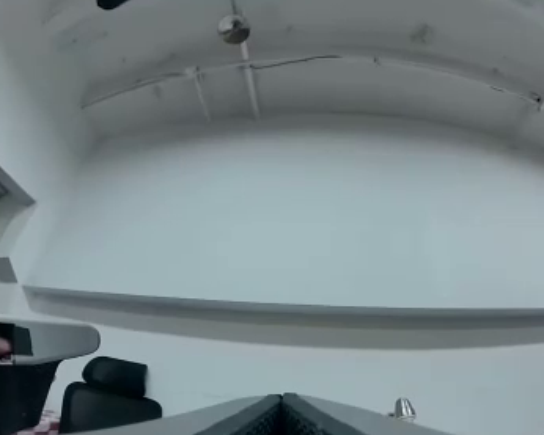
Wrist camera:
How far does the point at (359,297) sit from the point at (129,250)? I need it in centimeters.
131.3 centimeters.
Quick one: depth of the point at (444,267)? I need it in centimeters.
100.6 centimeters.
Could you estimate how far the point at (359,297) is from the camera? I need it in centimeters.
96.5 centimeters.
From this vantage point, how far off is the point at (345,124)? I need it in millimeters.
1905 millimeters.
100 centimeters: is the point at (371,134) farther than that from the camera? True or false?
True.
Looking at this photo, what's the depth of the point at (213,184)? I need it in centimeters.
158.8 centimeters.
